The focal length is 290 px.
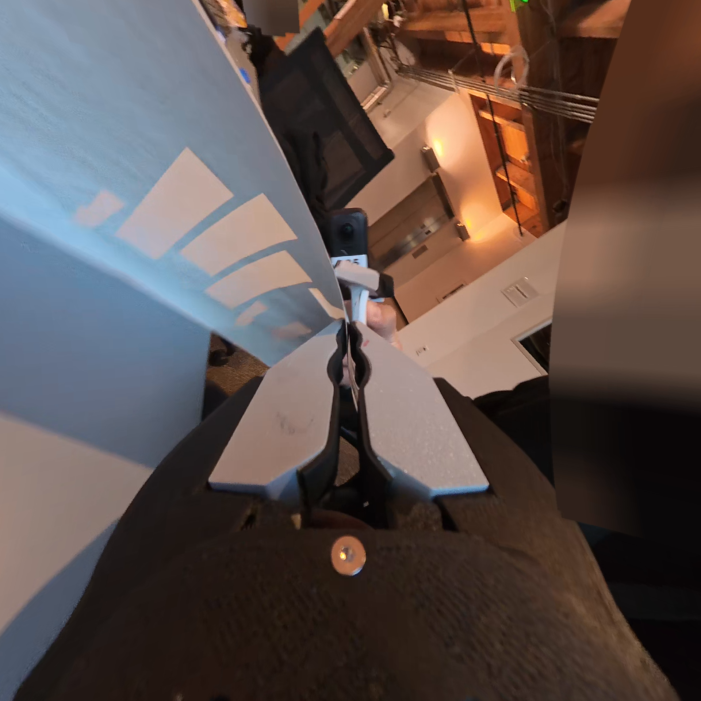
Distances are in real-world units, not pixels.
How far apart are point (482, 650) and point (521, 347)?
2.713 meters

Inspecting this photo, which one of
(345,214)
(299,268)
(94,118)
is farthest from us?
(345,214)

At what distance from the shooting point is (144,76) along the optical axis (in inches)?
2.91

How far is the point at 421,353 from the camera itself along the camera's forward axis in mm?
2891

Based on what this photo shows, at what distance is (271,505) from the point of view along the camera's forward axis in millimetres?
60

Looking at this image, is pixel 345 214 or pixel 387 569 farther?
pixel 345 214

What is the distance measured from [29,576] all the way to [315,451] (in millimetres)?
102

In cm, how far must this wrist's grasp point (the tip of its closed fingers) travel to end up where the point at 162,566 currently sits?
11.8

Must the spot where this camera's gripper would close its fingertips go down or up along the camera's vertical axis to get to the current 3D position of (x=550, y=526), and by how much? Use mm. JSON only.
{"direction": "down", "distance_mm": 49}

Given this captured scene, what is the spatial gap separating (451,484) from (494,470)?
0.012m

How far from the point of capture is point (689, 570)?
18.1 cm

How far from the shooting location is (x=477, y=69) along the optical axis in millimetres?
4249

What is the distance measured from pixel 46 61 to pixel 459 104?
650.6cm

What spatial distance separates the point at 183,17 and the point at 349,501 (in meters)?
0.326

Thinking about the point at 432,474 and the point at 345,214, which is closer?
the point at 432,474

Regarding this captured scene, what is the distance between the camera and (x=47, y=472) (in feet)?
0.349

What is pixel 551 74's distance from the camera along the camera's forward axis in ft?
10.587

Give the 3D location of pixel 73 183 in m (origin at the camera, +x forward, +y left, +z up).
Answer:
(0.101, 0.096, 0.058)

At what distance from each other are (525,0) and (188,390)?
448.6 cm

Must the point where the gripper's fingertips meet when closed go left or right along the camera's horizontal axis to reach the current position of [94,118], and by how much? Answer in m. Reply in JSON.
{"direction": "left", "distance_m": 0.072}

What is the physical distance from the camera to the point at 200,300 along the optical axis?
14.8 centimetres

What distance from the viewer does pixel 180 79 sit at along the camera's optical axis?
74 millimetres

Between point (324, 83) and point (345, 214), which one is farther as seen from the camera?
point (324, 83)

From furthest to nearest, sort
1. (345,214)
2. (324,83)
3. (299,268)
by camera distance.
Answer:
(324,83) → (345,214) → (299,268)

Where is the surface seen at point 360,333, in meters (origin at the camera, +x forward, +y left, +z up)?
(0.119, -0.004, 0.007)

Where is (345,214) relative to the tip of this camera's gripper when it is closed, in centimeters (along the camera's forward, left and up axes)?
(15.7, 0.5, 12.8)

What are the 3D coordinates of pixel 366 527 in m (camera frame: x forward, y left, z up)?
(0.262, -0.014, -0.157)
